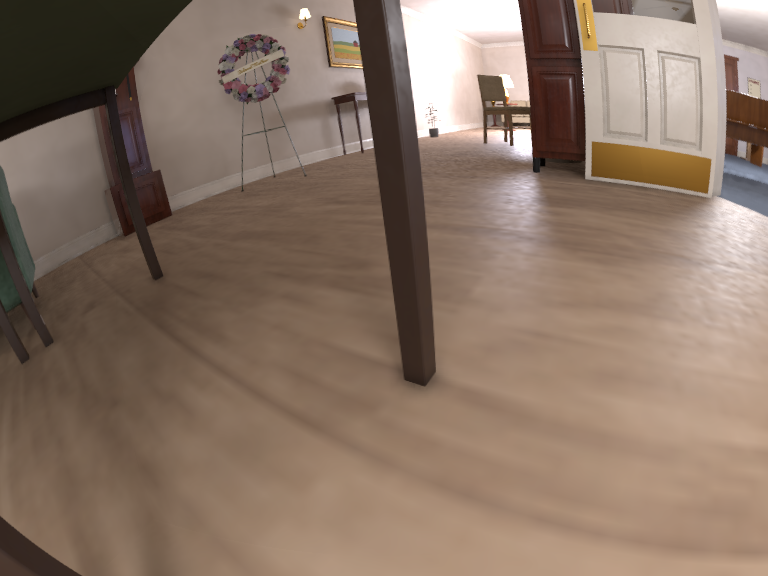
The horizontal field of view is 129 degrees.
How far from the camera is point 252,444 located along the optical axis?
0.441 meters

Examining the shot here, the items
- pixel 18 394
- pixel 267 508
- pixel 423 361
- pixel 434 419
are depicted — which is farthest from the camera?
pixel 18 394

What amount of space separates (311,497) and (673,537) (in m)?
0.442

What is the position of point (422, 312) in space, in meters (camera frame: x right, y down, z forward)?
(0.052, 0.033, 0.457)

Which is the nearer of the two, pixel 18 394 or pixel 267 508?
pixel 267 508

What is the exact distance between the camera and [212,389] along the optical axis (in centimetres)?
55.7

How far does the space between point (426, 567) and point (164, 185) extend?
11.060 ft

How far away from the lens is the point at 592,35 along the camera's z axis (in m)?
1.262

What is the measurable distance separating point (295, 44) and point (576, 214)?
4.029 meters

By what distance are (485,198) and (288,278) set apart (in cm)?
98.2

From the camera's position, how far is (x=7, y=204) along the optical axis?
2.680 feet

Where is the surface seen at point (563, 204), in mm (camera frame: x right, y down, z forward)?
(771, -359, 1298)

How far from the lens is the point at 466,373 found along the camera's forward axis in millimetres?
528

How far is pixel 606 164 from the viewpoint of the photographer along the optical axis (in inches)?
62.58

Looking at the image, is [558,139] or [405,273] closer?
[405,273]

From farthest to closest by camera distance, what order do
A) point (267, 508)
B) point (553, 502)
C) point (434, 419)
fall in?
point (434, 419) → point (267, 508) → point (553, 502)

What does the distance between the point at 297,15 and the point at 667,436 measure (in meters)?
4.976

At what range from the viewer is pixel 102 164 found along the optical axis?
6.742 ft

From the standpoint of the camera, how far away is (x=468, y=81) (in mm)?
8020

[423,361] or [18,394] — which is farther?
[18,394]

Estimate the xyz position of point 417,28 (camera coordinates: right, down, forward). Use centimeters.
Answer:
(68.6, -531.1, 556.0)

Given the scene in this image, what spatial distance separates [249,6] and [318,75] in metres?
1.370

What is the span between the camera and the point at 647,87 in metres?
1.241
